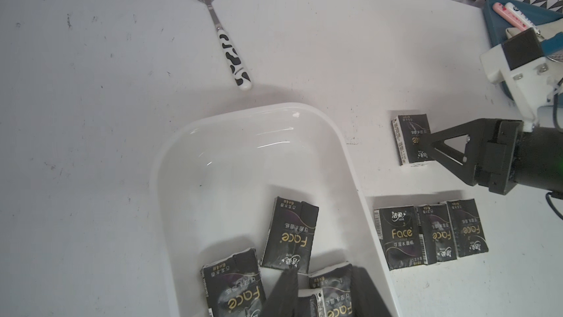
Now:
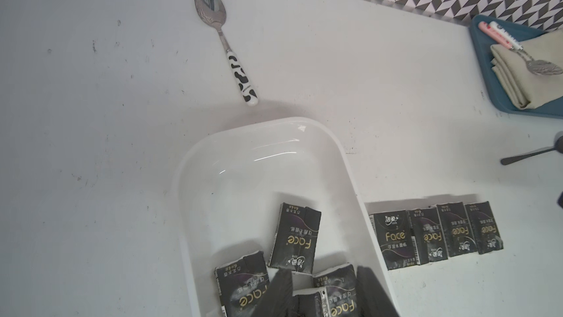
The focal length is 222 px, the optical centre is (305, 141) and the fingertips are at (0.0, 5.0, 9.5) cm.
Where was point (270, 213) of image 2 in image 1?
[264, 208]
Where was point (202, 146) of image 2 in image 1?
[184, 134]
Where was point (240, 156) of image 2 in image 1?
[230, 146]
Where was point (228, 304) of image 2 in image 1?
[215, 307]
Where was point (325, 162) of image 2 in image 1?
[324, 153]
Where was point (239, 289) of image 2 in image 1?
[228, 290]
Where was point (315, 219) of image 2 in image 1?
[312, 215]
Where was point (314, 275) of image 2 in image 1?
[310, 275]
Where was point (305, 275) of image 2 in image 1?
[300, 275]
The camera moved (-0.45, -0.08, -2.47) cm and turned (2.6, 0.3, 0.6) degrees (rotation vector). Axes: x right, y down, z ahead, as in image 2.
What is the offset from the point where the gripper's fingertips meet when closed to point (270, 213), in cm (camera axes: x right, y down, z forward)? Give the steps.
Same point in image 1: (264, 208)
Lens distortion: small
Without the rotation = (264, 208) rotated by (-2.6, -0.3, -0.6) degrees = (263, 220)
Parallax in x = 263 − 270 = -7 px, too small to triangulate
Depth ≈ 26.5 cm
Right of the camera ≈ -4.2 cm
Down from the camera ≈ 8.1 cm
Offset = (right, down, depth) − fingertips = (-4.2, 8.1, 26.5) − (0.0, 5.0, 9.5) = (-4.2, 3.1, 17.0) cm
Between the fingers? no
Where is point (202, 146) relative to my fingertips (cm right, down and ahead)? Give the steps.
Same point in image 1: (184, 134)
Lens distortion: small
Without the rotation = (184, 134) rotated by (-2.6, -0.3, -0.6) degrees = (183, 145)
Parallax in x = 183 − 202 = -19 px
Pixels from centre = 183 − 305 = -122 px
Depth = (focal length × move right − pixels from centre × move ahead) / parallax = (222 × (-0.45) − (-122) × (-2.47)) / (-19) = (-99.9 − 301.34) / (-19) = -401.24 / (-19) = 21.1 cm
Right of the camera = (x − centre x) × depth / focal length = (202 − 305) × 21.1 / 222 = -9.8 cm
Down from the camera = (y − centre y) × depth / focal length = (146 − 141) × 21.1 / 222 = 0.5 cm
Offset = (right, down, depth) − fingertips = (-9.8, 0.5, 21.1) − (0.0, 5.0, 9.5) = (-9.8, -4.5, 11.6) cm
Between the fingers? no
